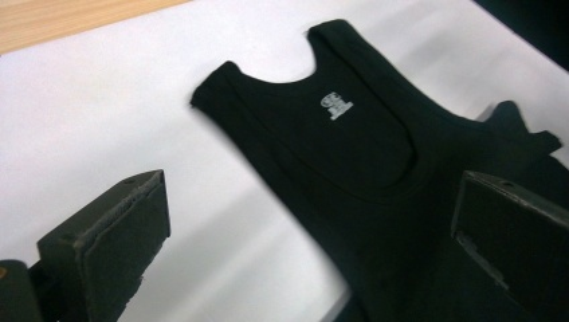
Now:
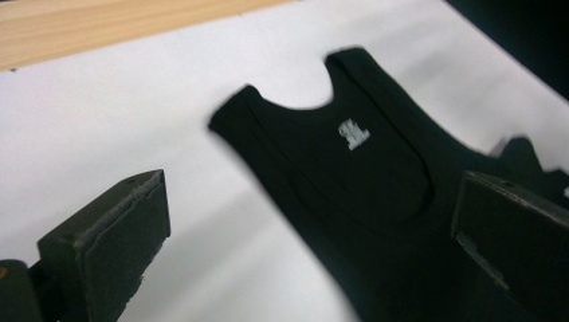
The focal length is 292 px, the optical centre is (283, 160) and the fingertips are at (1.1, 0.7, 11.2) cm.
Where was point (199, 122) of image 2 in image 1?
[181, 100]
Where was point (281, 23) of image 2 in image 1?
[261, 0]
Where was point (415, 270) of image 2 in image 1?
[397, 233]
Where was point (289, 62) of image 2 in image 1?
[270, 38]
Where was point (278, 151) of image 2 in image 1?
[260, 124]
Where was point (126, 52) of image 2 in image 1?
[108, 36]
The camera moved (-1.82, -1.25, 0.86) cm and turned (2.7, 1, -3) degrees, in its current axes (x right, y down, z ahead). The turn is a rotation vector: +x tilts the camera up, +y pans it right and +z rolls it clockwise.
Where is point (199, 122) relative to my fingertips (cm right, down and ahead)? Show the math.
Same point in image 1: (181, 100)
Lens distortion: small
With the camera's turn undone = (181, 100) rotated by (-2.7, -1, 3) degrees = (179, 109)
Shift in x = 179 - 199 = -20 px
Pixels from centre = 179 - 283 = -104 px
Depth = (focal length × move right - pixels from centre × move ahead) / shift = (292 × (-1.82) - (-104) × 0.86) / (-20) = (-531.44 - (-89.44)) / (-20) = -442 / (-20) = 22.1 cm
Right of the camera = (x - centre x) × depth / focal length = (199 - 283) × 22.1 / 292 = -6.4 cm
Down from the camera = (y - centre y) × depth / focal length = (122 - 160) × 22.1 / 292 = -2.9 cm
From the fingertips = (right, down, depth) - fingertips = (-6.4, -2.9, 22.1) - (1.1, 0.7, 11.2) = (-7.5, -3.6, 10.9) cm
Would the fingertips close on that exact spot? no
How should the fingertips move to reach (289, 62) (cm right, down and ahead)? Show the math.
Same point in image 1: (270, 38)
Lens distortion: small
With the camera's turn undone = (270, 38) rotated by (-2.7, -1, 3) degrees = (271, 53)
Shift in x = 271 - 289 = -18 px
Pixels from centre = 271 - 283 = -12 px
Depth = (focal length × move right - pixels from centre × move ahead) / shift = (292 × (-1.82) - (-12) × 0.86) / (-18) = (-531.44 - (-10.32)) / (-18) = -521.12 / (-18) = 29.0 cm
Right of the camera = (x - centre x) × depth / focal length = (289 - 283) × 29.0 / 292 = 0.6 cm
Down from the camera = (y - centre y) × depth / focal length = (62 - 160) × 29.0 / 292 = -9.7 cm
From the fingertips = (right, down, depth) - fingertips = (0.6, -9.7, 29.0) - (1.1, 0.7, 11.2) = (-0.5, -10.4, 17.8) cm
Would the fingertips close on that exact spot? no
